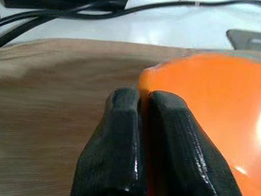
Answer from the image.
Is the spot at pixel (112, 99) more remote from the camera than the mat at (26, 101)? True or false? false
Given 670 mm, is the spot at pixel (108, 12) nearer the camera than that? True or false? true
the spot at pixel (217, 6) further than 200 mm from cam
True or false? true
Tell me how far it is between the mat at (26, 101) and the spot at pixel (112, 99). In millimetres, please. roughly 123 mm
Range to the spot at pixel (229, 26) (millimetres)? 356 mm or so.
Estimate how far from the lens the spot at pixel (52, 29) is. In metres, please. 0.253 m from the camera.
